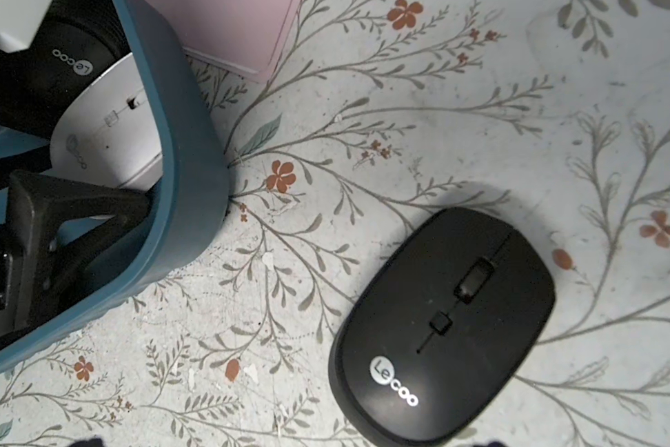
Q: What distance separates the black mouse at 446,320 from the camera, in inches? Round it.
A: 7 inches
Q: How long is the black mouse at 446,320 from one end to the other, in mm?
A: 93 millimeters
